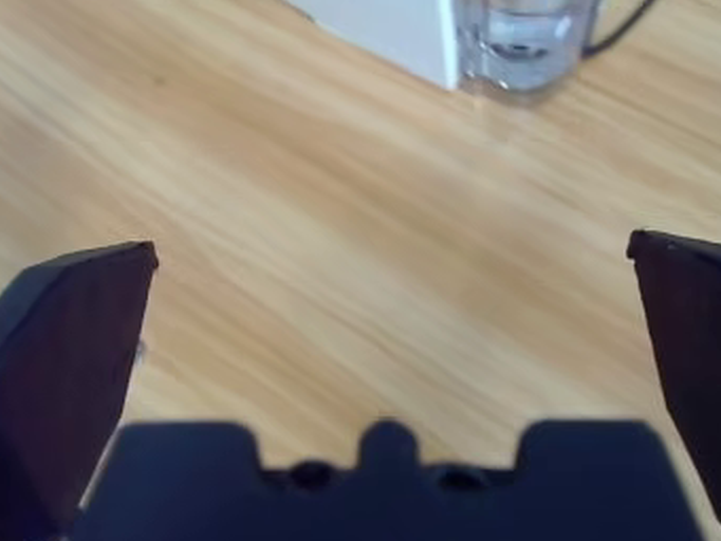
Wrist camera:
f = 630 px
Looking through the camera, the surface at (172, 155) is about 18.9 inches away.
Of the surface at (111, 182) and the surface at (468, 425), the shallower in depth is the surface at (468, 425).
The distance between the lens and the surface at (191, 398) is 17.0 inches.
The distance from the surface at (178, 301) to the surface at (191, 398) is 2.7 inches.
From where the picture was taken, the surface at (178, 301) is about 17.7 inches away.
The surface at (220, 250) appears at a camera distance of 17.9 inches.
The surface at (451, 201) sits 16.9 inches from the camera.
